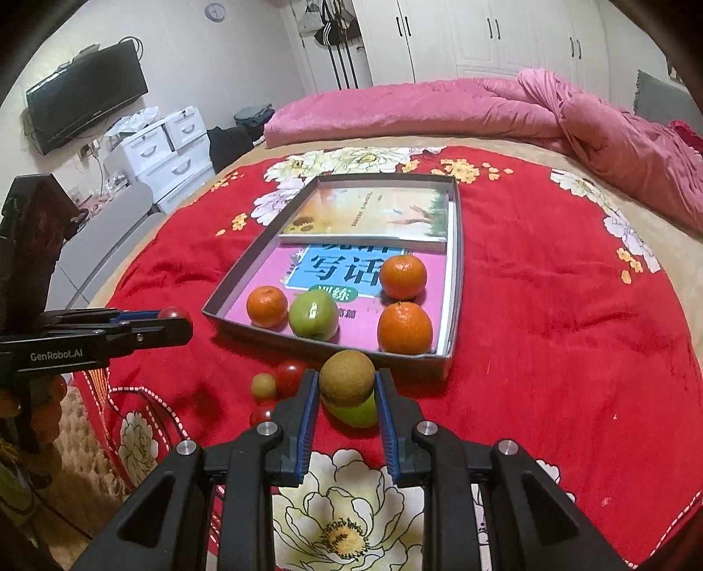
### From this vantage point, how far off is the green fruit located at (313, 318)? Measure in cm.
20.0cm.

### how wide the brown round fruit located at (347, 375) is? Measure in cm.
2.5cm.

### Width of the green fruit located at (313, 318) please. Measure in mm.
38mm.

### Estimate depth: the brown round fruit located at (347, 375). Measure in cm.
11.1cm.

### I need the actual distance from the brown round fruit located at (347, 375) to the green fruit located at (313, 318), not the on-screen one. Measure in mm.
94mm.

